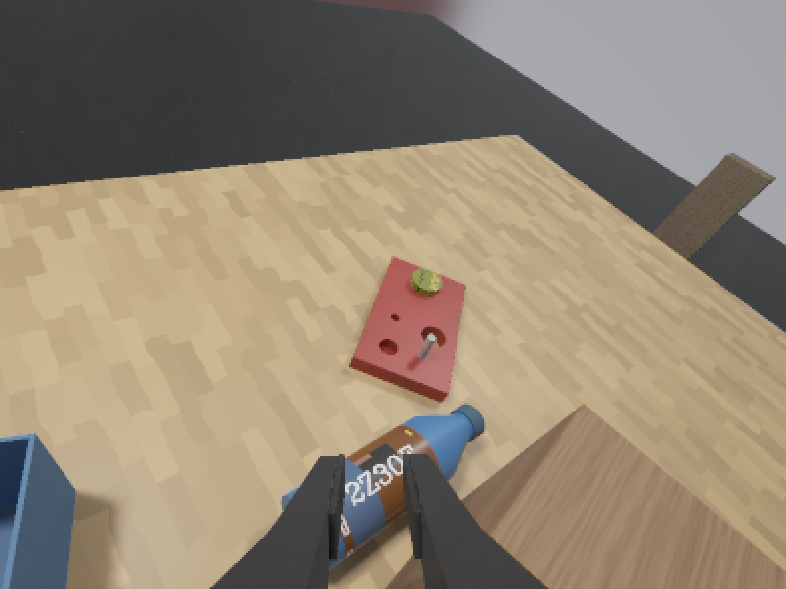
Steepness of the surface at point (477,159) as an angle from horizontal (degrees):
0
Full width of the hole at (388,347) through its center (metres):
0.020
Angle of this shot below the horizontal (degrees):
42
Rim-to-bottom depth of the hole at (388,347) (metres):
0.012
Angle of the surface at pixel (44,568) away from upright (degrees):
0
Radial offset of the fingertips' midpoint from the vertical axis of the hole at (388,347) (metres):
0.209
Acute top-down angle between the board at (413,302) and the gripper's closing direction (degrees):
74
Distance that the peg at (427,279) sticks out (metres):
0.010
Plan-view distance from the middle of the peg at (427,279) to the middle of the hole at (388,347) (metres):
0.109
